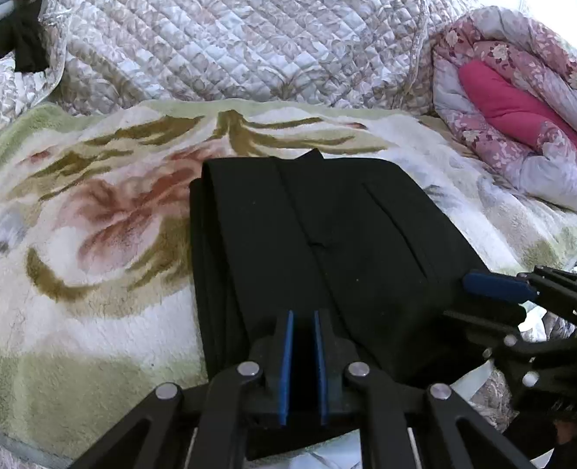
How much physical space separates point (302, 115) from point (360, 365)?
38.0cm

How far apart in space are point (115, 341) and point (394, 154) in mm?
367

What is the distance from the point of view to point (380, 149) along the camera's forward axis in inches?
13.34

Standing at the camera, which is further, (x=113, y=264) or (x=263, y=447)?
(x=113, y=264)

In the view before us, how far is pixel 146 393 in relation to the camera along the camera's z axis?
0.103 metres

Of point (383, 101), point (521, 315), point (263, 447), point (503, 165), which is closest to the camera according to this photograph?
point (263, 447)

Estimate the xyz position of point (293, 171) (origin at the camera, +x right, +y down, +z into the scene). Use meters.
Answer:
(0.003, -0.047, 0.196)

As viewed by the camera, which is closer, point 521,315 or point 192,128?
point 521,315

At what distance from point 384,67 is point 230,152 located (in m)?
0.439

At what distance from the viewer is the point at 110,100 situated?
37.7cm

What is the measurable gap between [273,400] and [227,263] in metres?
0.087

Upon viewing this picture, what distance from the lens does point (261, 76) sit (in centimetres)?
43.9

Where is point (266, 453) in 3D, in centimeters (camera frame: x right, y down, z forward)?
(-1.1, 9.5, 8.7)

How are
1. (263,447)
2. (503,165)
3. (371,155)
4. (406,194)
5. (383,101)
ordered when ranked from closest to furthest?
(263,447) < (406,194) < (371,155) < (503,165) < (383,101)

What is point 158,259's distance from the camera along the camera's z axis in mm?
170

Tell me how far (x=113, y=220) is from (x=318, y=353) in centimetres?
21.2

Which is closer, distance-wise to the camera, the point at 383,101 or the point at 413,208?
the point at 413,208

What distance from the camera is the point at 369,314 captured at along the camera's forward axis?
13.3 centimetres

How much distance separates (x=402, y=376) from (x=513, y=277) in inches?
4.31

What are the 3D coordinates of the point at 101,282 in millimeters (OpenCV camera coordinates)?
(-129, 31, 149)

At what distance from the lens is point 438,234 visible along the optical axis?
0.613 ft

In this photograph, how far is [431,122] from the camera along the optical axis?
529 millimetres

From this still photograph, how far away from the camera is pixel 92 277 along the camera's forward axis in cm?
15.1
